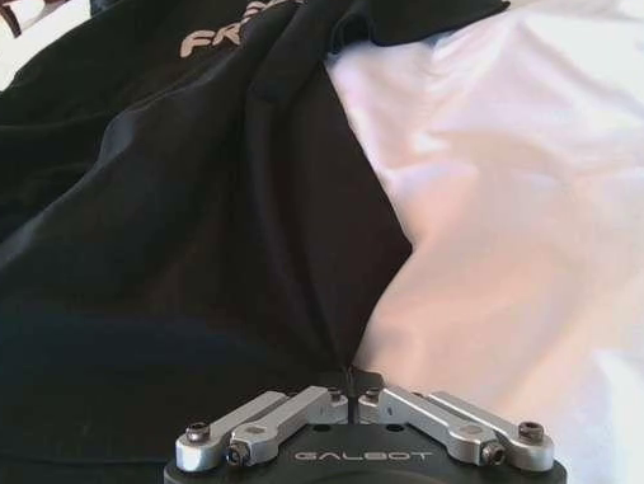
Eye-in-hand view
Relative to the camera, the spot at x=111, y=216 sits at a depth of 10.5 in.
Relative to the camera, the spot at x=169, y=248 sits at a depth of 10.8 in.
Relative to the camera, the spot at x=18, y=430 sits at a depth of 8.9 in.
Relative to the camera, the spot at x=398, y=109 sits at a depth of 13.5 in.
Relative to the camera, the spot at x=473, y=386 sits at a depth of 7.7 in.
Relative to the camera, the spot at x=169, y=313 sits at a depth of 9.6 in.
